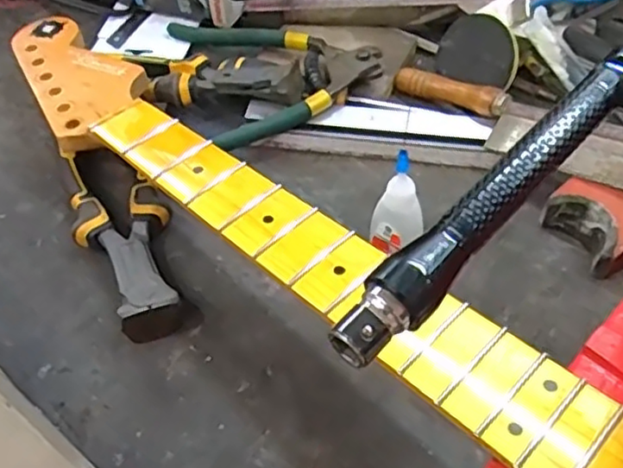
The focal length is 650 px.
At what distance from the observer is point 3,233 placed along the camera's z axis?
18.11 inches

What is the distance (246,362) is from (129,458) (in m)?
0.08

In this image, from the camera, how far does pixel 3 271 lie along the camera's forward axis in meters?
0.44

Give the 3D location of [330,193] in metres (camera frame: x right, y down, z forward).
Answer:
(0.014, -0.029, 0.478)

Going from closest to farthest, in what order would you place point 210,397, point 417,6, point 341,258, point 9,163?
point 341,258
point 210,397
point 9,163
point 417,6

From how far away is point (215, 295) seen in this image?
1.397 ft

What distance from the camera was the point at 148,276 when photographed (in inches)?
15.95

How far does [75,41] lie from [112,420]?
1.039ft

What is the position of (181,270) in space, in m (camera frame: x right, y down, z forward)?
(-0.089, 0.025, 0.445)

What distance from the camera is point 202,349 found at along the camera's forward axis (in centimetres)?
39.8

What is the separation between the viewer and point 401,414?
36.6cm

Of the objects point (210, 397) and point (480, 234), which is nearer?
point (480, 234)

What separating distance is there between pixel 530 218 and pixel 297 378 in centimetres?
20.2

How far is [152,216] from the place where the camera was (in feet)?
1.45

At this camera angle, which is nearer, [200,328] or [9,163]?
[200,328]

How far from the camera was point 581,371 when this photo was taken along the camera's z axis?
1.120 feet

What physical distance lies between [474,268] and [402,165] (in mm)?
90

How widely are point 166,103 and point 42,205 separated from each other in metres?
0.12

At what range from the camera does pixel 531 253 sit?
439 millimetres

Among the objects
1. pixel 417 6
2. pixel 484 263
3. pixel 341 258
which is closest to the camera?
pixel 341 258

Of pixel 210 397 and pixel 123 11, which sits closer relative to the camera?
pixel 210 397

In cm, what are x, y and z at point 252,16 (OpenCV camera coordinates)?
(-5.4, -19.9, 59.8)

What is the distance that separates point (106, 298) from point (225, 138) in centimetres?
14.4
